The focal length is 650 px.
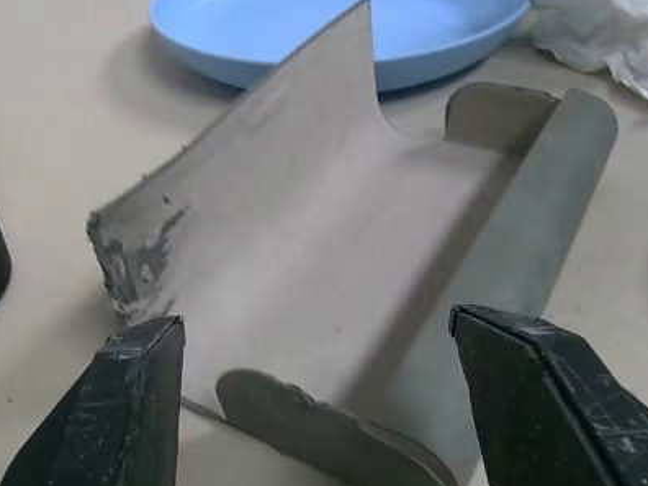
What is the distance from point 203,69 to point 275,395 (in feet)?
0.620

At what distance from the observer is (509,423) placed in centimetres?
8.7

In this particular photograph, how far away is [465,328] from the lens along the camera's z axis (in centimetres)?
10.3

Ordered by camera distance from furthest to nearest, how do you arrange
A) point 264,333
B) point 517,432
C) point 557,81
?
point 557,81 → point 264,333 → point 517,432

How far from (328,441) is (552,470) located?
63 millimetres

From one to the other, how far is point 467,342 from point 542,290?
0.213ft

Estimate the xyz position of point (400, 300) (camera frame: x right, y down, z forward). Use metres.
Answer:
(0.021, 0.016, 0.184)

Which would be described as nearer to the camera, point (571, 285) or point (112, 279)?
point (112, 279)

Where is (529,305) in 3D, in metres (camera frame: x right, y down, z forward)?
(0.047, 0.015, 0.155)

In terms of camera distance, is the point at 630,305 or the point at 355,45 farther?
the point at 355,45

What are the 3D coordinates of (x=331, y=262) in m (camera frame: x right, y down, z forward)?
(0.002, 0.006, 0.194)

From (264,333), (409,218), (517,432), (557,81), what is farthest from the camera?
(557,81)

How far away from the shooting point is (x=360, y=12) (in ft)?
0.752

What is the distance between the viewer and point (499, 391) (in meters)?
0.090

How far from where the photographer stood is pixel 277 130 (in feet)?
0.647

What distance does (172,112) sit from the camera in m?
0.276

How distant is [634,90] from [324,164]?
0.461 feet

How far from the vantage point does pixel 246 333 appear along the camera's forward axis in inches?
6.74

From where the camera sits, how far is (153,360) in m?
0.080

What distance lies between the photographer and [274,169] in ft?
0.659

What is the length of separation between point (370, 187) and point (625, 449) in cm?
16.0

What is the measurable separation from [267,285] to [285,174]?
0.040 meters

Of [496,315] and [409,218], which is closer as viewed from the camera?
[496,315]
